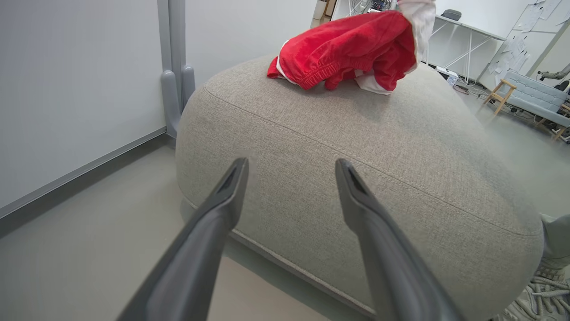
pixel x=307, y=254 observed depth ... 32.6 cm
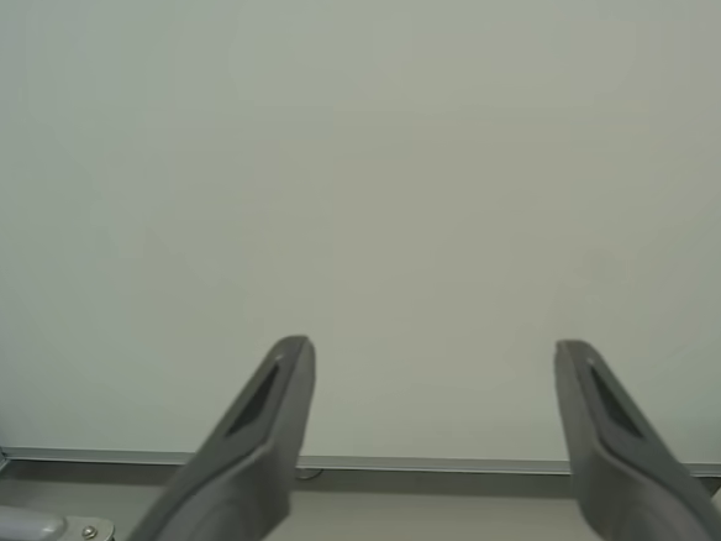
pixel x=270, y=35 observed depth ... 50.4 cm
